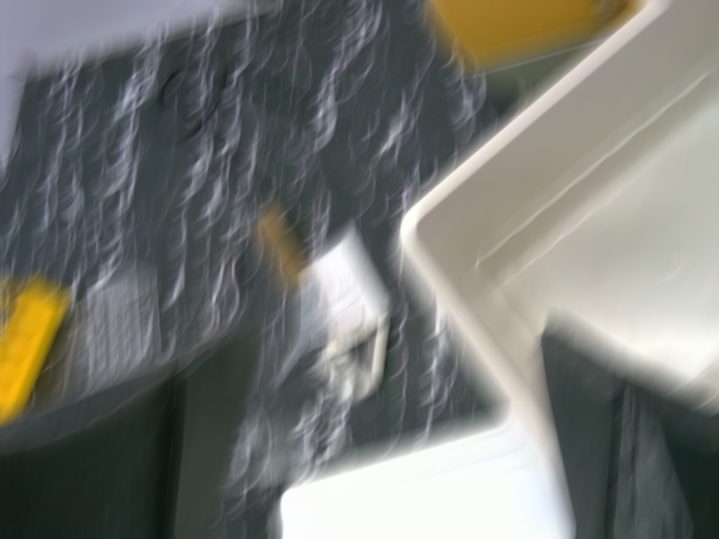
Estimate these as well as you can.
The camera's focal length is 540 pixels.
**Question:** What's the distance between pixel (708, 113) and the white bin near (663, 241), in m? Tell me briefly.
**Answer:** Straight line: 0.108 m.

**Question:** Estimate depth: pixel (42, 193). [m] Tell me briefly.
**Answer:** About 0.804 m from the camera.

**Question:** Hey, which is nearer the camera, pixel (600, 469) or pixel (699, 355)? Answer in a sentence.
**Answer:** Pixel (600, 469) is closer to the camera.

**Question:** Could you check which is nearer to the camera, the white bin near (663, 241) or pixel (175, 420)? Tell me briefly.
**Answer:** Pixel (175, 420), I think.

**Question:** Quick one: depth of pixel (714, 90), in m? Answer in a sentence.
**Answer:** The depth is 0.380 m.

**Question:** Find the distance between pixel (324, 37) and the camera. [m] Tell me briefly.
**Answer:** Approximately 0.618 m.

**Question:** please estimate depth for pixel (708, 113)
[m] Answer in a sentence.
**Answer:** It's about 0.389 m away.

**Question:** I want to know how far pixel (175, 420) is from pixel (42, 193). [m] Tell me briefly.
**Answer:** About 0.820 m.

